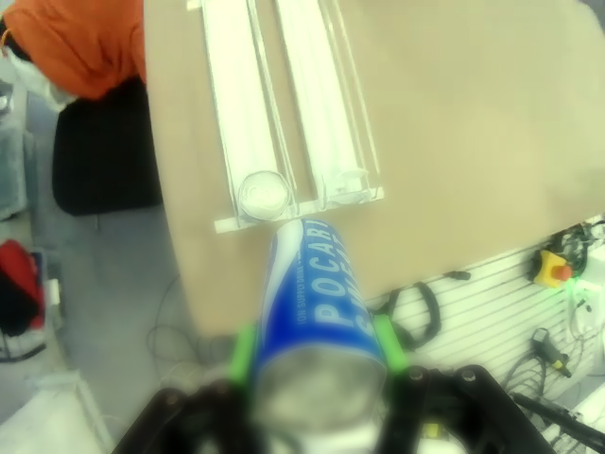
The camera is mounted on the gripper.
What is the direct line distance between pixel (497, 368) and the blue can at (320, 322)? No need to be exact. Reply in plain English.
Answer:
Approximately 0.82 m.
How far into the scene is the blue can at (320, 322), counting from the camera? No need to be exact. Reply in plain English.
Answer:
I'd estimate 0.11 m.
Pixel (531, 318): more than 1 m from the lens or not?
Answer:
No.
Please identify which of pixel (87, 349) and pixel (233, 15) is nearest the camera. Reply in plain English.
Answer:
That's pixel (233, 15).
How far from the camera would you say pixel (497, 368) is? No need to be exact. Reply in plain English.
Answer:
Somewhere near 0.73 m.
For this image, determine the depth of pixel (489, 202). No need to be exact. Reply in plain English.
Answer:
About 0.54 m.
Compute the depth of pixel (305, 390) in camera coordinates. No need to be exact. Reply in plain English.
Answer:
I'd say 0.11 m.
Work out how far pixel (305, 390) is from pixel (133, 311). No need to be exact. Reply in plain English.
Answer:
Best guess: 1.42 m.
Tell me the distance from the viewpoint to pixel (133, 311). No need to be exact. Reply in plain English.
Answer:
Somewhere near 1.30 m.
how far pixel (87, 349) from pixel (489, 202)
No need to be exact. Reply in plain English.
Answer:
I get 1.59 m.
